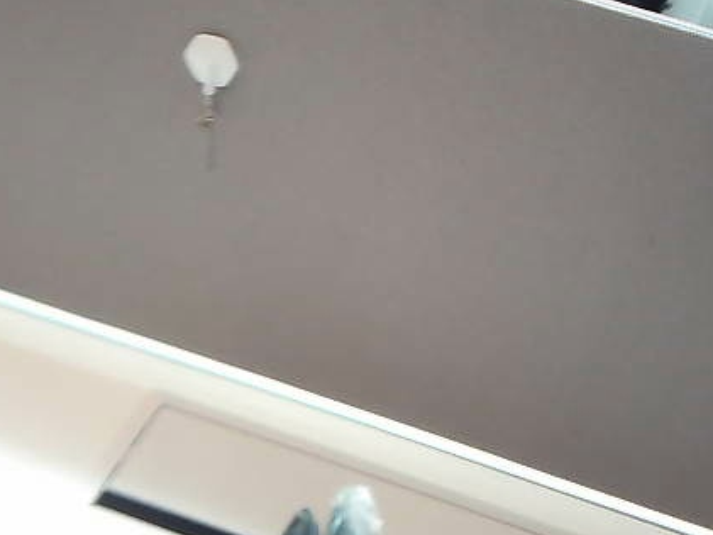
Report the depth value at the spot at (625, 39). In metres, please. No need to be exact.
0.37 metres
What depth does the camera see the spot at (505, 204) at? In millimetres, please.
440 millimetres
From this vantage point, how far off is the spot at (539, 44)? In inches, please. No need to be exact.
15 inches
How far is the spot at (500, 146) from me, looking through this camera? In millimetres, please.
422 millimetres
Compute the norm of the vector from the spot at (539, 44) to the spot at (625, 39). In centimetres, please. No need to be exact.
4 centimetres
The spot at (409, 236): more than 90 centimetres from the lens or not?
no
